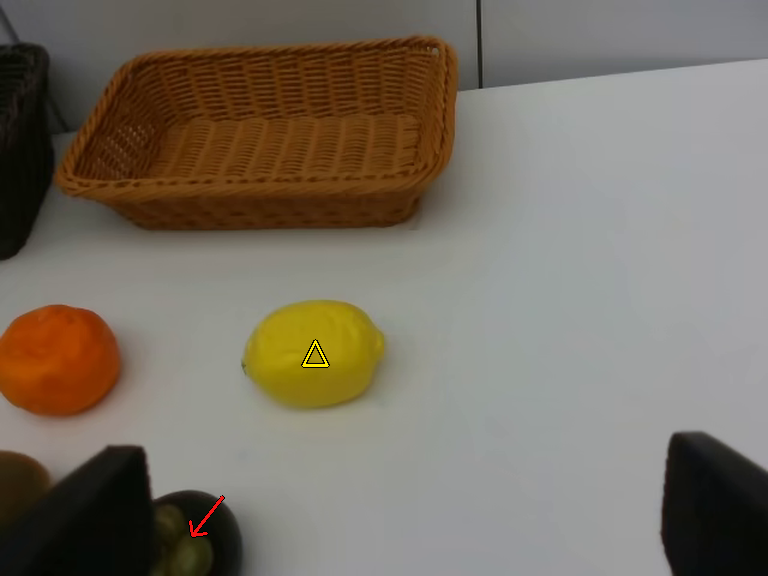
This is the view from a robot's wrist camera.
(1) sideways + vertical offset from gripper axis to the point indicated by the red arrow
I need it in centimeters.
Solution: left 9.5cm / down 16.9cm
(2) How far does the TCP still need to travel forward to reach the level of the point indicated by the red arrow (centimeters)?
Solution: approximately 18.2cm
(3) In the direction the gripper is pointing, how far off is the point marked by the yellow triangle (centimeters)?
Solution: approximately 27.7cm
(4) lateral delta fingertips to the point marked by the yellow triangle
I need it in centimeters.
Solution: left 4.2cm
